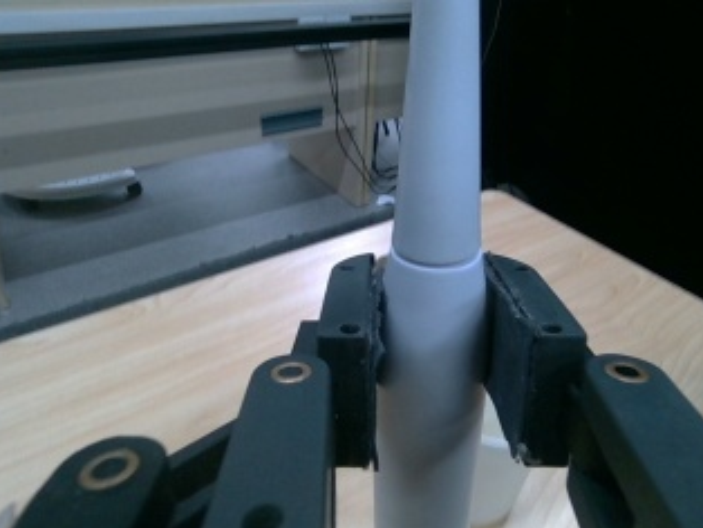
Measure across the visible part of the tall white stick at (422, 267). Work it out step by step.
Real span ≈ 1.8 cm
Opposite edges: (388, 266), (482, 270)
Span in the image = √((482 - 388)² + (270 - 266)²) = 94 px
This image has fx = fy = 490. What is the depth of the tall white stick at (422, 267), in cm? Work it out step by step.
Depth = focal length × real span / span in the image = 490 × 1.8 / 94 = 9.4 cm
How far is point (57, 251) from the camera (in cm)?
154.2
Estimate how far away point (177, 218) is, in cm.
173.6
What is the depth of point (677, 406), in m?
0.062
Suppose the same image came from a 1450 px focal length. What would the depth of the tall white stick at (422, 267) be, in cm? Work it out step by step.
Depth = focal length × real span / span in the image = 1450 × 1.8 / 94 = 27.8 cm
